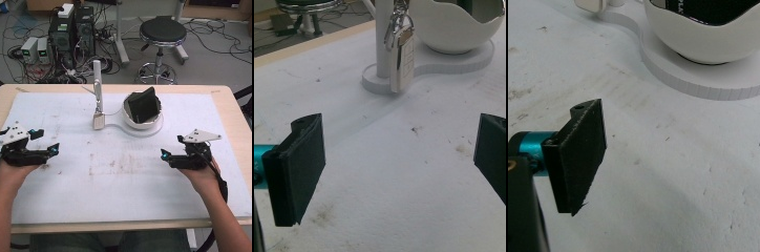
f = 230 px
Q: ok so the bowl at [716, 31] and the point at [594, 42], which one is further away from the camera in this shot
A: The point at [594, 42].
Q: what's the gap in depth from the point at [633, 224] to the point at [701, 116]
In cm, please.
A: 5.1 centimeters.
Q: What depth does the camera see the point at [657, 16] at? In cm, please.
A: 18.9 centimeters.
